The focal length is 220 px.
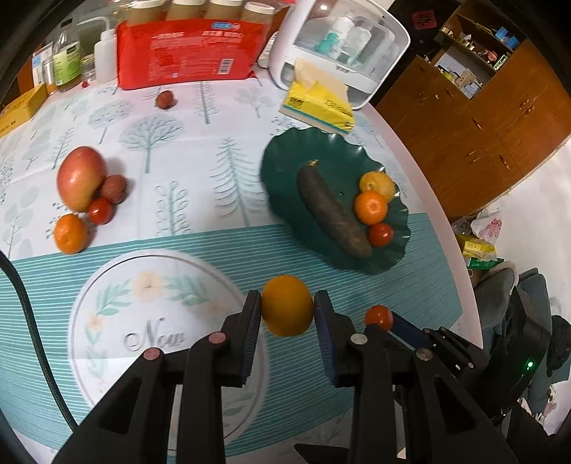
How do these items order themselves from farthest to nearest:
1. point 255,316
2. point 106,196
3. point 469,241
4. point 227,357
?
1. point 469,241
2. point 106,196
3. point 255,316
4. point 227,357

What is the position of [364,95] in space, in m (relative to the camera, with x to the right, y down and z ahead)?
(0.199, -0.362, 0.428)

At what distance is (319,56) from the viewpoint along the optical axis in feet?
1.027

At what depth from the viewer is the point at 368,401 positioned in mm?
45

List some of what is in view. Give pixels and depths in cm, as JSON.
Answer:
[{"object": "desk", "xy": [214, 178], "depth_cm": 24.8}, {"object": "orange", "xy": [287, 306], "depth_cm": 10.9}]

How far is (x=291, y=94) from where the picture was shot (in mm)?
319

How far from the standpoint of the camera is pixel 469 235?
4.040 ft

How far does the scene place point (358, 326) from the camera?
233mm

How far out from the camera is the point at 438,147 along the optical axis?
1.342m

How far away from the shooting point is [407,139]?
1599 millimetres

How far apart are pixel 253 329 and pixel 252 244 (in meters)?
0.146

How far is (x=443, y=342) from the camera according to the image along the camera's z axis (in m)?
0.151

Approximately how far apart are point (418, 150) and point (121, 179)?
6.666 feet

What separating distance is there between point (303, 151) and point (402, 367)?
11.98 inches

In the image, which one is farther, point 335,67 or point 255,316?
point 335,67

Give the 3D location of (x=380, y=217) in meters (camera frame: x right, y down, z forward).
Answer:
(0.129, -0.032, 0.272)

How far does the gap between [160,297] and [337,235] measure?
198 mm

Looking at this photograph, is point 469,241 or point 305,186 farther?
point 469,241
